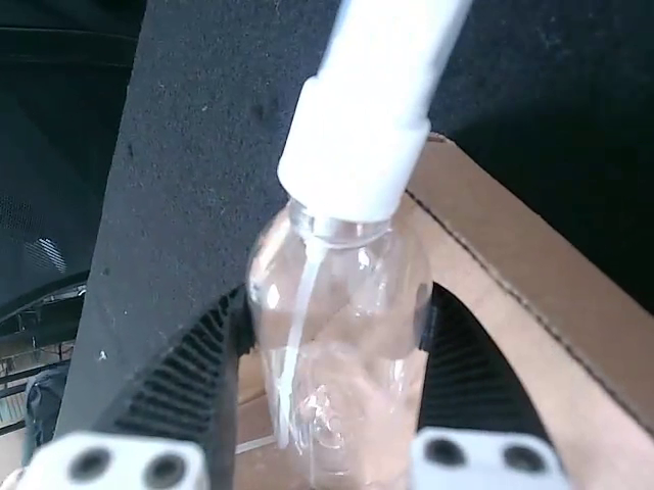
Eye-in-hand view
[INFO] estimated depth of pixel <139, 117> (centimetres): 28
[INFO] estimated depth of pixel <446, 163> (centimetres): 13
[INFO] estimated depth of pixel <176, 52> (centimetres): 24
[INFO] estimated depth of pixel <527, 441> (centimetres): 8
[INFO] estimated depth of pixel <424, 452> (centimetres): 8
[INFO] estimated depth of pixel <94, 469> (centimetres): 8
